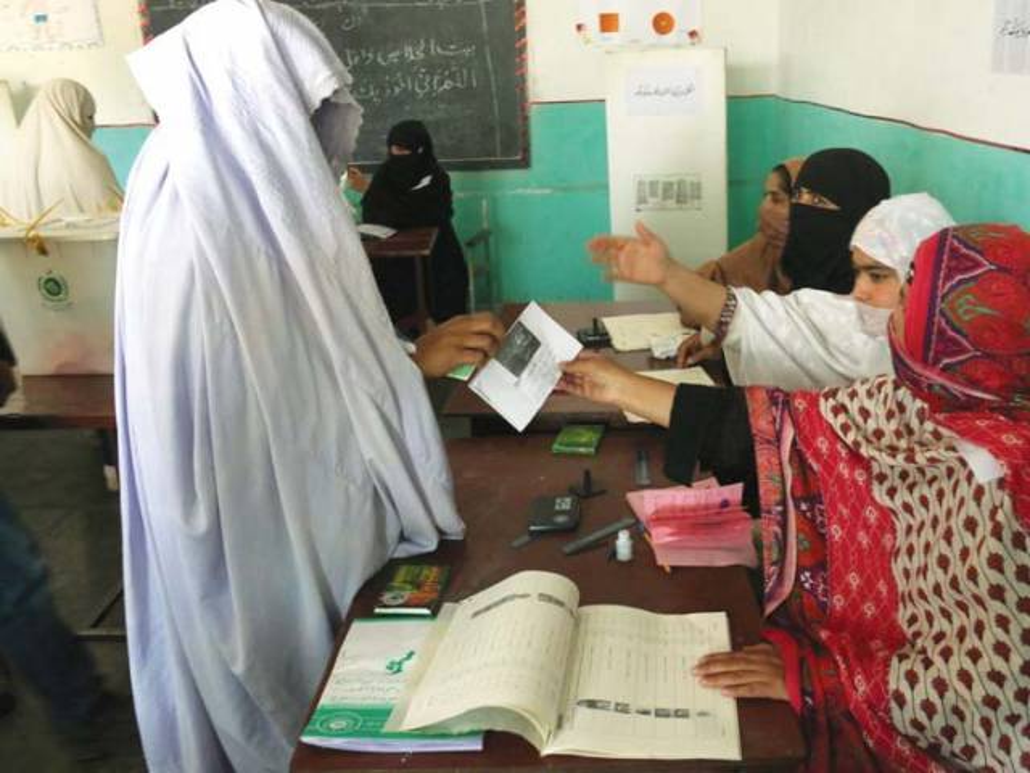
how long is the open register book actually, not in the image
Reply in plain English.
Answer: Somewhere around 1.3 ft.
